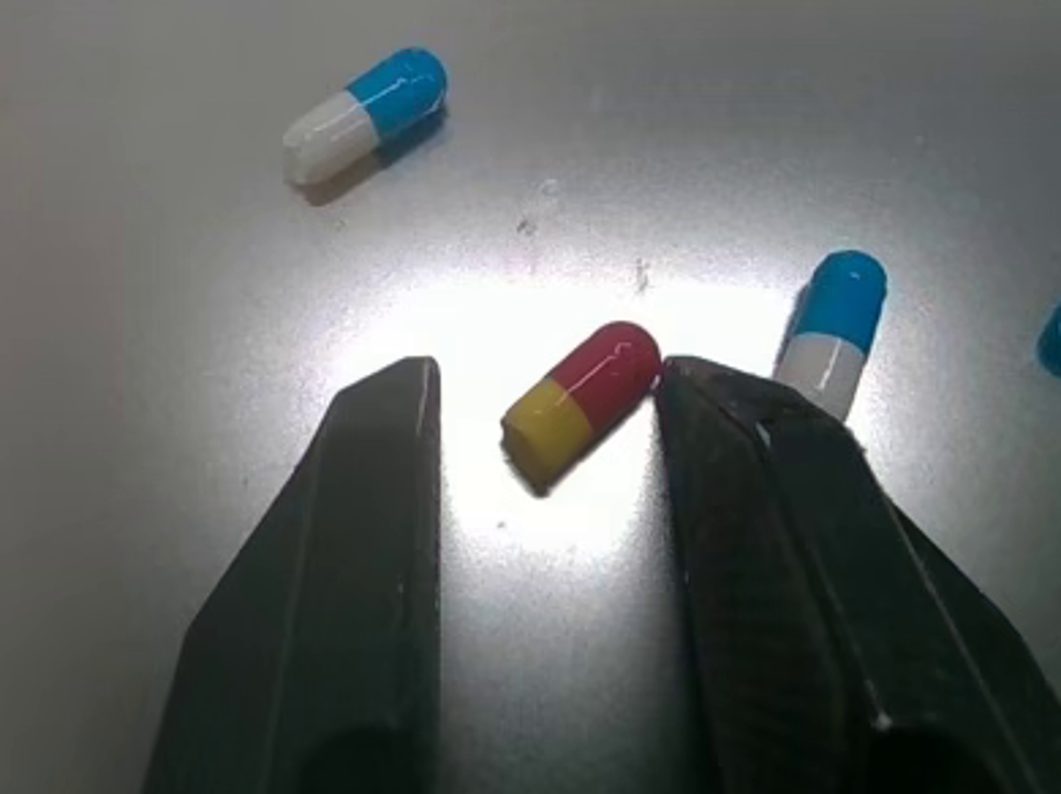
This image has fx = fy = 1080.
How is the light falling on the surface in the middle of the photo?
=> Bright, glaring reflection
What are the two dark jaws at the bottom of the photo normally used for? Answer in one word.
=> Gripping
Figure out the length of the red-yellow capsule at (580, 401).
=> about 1.8 centimetres
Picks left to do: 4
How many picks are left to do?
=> There are 4 picks left to do.
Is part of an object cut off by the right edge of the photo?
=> Yes, a blue object is partly cut off at the right edge.
